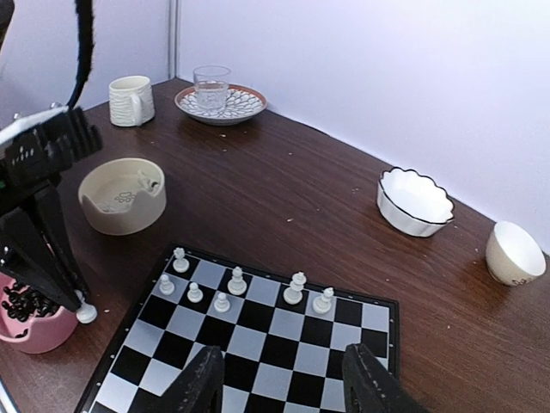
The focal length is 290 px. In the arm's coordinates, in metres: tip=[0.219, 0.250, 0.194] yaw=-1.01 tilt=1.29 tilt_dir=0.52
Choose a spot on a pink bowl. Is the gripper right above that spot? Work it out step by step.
Pink bowl: at (48, 333)
Where the gripper would land: below the picture
Gap right in the picture ≈ -0.207 m
Gap up in the picture ≈ 0.039 m
Picture right, in the arm's axes = (cos(yaw), sin(yaw)) = (cos(-1.01), sin(-1.01)) = (0.532, -0.847)
Picture up, in the arm's axes = (-sin(yaw), cos(yaw)) = (0.847, 0.532)
Move = gap right · picture right + gap up · picture up = -0.207 · (0.532, -0.847) + 0.039 · (0.847, 0.532) = (-0.077, 0.196) m
New position = tip + move = (0.219, 0.250) + (-0.077, 0.196) = (0.142, 0.446) m
Length of the move = √((-0.077)² + 0.196²) = 0.211 m
Lined up (within 0.02 m)? 0.211 ≥ 0.02, so no
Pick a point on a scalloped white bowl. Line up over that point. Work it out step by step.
Scalloped white bowl: at (417, 206)
Where the gripper would land: below the picture
Gap right in the picture ≈ 0.261 m
Gap up in the picture ≈ 0.321 m
Picture right, in the arm's axes = (cos(yaw), sin(yaw)) = (cos(-1.01), sin(-1.01)) = (0.532, -0.847)
Picture up, in the arm's axes = (-sin(yaw), cos(yaw)) = (0.847, 0.532)
Move = gap right · picture right + gap up · picture up = 0.261 · (0.532, -0.847) + 0.321 · (0.847, 0.532) = (0.411, -0.050) m
New position = tip + move = (0.219, 0.250) + (0.411, -0.050) = (0.630, 0.200) m
Length of the move = √(0.411² + (-0.050)²) = 0.414 m
Lined up before moving (within 0.02 m)? 0.414 ≥ 0.02, so no
